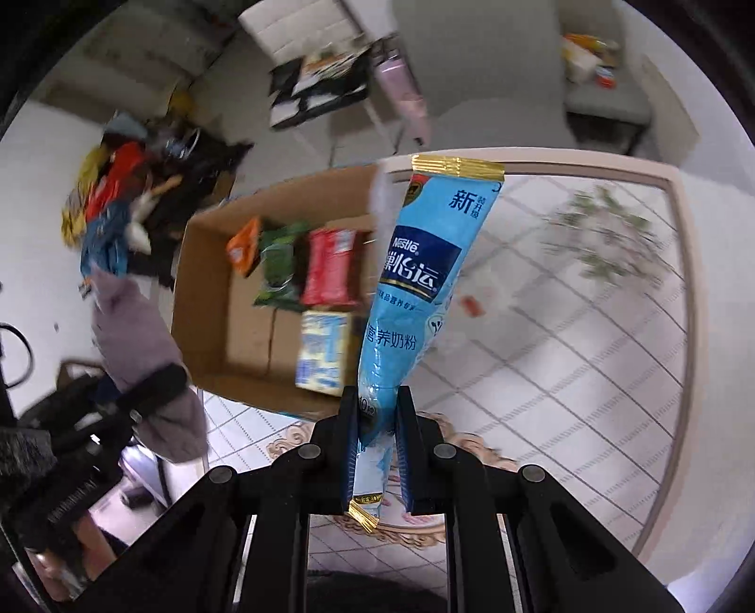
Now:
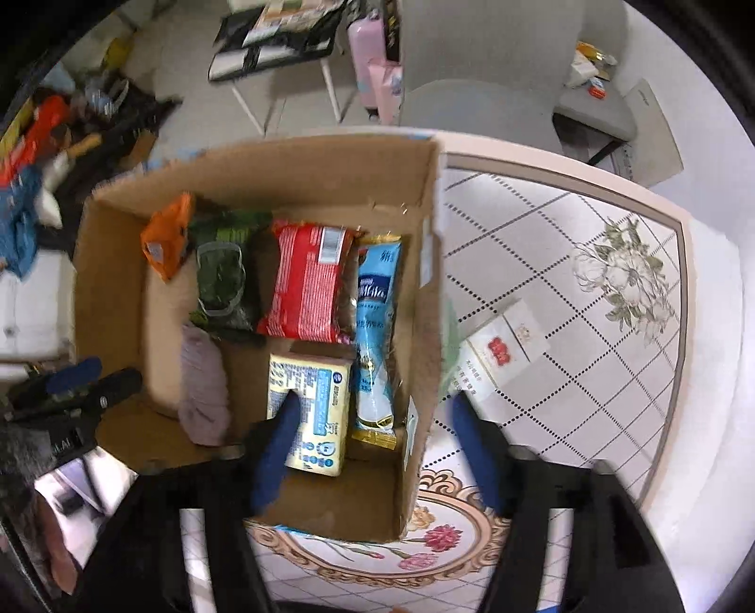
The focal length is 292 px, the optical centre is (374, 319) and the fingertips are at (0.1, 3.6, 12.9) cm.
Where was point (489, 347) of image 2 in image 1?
[462, 303]
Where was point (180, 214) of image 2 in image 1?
[252, 230]
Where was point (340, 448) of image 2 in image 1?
[343, 373]
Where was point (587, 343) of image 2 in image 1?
[559, 298]
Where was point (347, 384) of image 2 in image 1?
[350, 326]
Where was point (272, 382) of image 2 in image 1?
[305, 328]
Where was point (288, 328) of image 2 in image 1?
[319, 295]
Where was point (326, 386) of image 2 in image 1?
[336, 327]
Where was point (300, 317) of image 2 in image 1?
[327, 287]
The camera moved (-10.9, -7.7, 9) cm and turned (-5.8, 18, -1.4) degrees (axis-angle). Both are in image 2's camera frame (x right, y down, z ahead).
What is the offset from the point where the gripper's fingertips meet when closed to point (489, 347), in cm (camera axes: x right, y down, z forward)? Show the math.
Same point in image 1: (462, 303)
Lens distortion: small
With the camera's turn undone = (462, 303) rotated by (5.8, -18, 1.4) degrees = (369, 275)
Parallax in x = 369 - 489 = -120 px
Pixels from centre = 369 - 374 = -5 px
Depth = (focal length · move right - pixels from centre · move ahead) / parallax = (292 · (-10.9) - (-5) · 9) / (-120) = (-3182.8 - (-45)) / (-120) = -3137.8 / (-120) = 26.1 cm
Right of the camera ≈ 10.9 cm
Down from the camera ≈ 2.6 cm
Offset = (right, down, depth) - fingertips = (10.9, 2.6, 26.1) - (0.1, 3.6, 12.9) = (10.8, -1.0, 13.2) cm
Between the fingers? no
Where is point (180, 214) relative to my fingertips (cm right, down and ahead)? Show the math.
Same point in image 1: (252, 230)
Lens distortion: too large to triangulate
Depth ≈ 21.1 cm
Right of the camera ≈ -17.9 cm
Down from the camera ≈ -9.7 cm
Offset = (right, down, depth) - fingertips = (-17.9, -9.7, 21.1) - (0.1, 3.6, 12.9) = (-18.0, -13.3, 8.2) cm
Between the fingers? no
